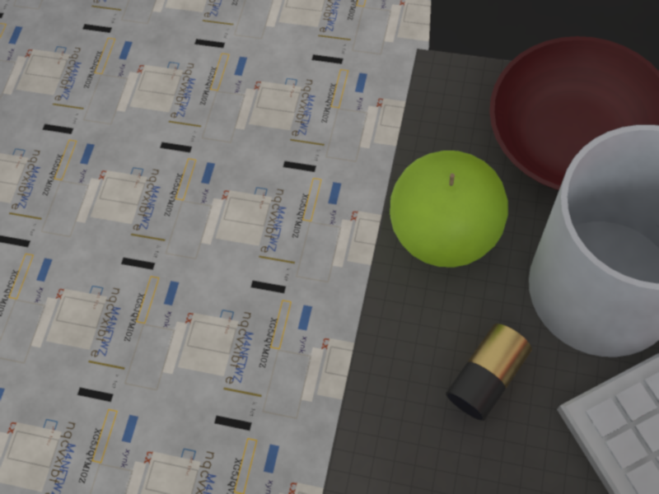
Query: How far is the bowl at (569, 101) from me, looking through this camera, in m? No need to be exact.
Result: 0.55
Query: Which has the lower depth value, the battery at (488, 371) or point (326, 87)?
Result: battery at (488, 371)
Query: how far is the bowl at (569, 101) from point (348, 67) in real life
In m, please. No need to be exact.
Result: 1.18
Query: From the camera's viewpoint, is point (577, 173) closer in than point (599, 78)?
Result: Yes
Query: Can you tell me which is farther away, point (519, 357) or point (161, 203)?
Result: point (161, 203)
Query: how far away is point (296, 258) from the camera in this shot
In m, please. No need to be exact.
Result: 1.54
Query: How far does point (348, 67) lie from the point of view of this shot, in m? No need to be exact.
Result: 1.70
